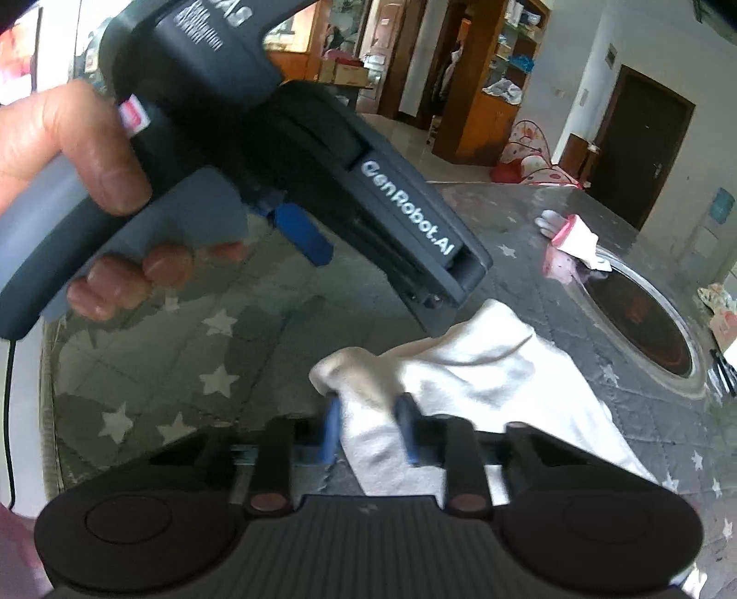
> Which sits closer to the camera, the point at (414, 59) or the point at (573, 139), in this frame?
point at (573, 139)
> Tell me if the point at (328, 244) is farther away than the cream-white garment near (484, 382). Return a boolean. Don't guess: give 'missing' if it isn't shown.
True
